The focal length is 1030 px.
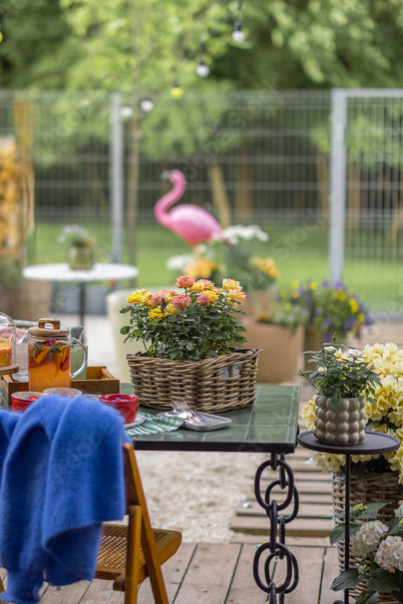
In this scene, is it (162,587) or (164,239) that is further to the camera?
(164,239)

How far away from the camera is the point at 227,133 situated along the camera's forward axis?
33.9 feet

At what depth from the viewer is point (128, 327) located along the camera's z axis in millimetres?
2947

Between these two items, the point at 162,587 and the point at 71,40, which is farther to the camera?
the point at 71,40

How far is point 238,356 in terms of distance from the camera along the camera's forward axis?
2907 mm

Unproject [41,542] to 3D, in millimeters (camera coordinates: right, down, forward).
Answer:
(-334, 503, 2144)

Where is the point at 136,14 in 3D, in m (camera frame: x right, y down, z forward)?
(-0.69, -3.04, 10.88)

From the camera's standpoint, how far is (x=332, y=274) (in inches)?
369

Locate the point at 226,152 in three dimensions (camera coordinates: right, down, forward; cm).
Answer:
(30, -179, 1241)

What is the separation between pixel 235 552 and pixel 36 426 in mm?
1806

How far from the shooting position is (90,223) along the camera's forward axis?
976 cm

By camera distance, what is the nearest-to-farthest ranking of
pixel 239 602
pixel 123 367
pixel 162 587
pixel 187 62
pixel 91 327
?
pixel 162 587 < pixel 239 602 < pixel 123 367 < pixel 91 327 < pixel 187 62

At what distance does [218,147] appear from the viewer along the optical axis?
35.5ft

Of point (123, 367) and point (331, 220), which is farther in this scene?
point (331, 220)

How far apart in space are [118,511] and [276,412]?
880 millimetres

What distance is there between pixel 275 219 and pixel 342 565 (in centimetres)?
678

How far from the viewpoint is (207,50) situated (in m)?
11.5

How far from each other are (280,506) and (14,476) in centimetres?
93

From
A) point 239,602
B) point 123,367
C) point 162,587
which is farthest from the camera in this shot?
point 123,367

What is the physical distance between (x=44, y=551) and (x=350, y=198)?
7.63m

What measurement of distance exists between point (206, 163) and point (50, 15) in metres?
7.54

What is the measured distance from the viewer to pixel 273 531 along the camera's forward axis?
8.81 ft

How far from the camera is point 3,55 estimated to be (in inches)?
661
